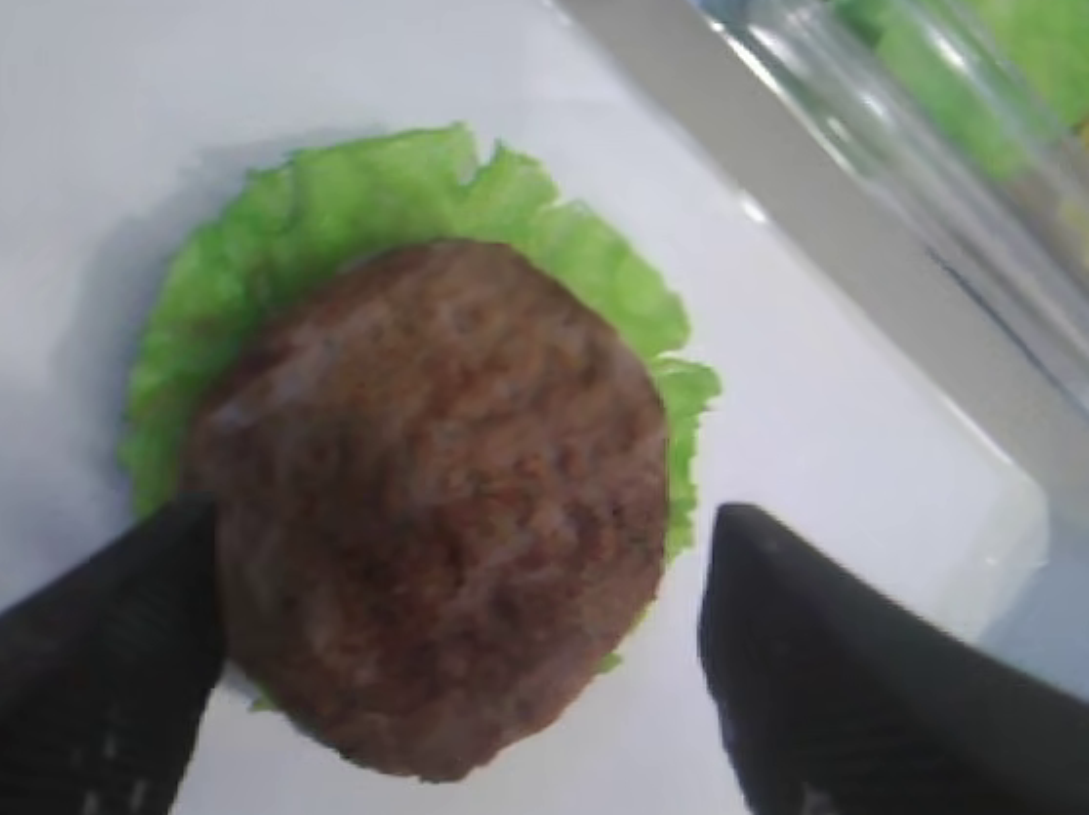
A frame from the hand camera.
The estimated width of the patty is 88 mm.
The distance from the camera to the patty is 159 mm.
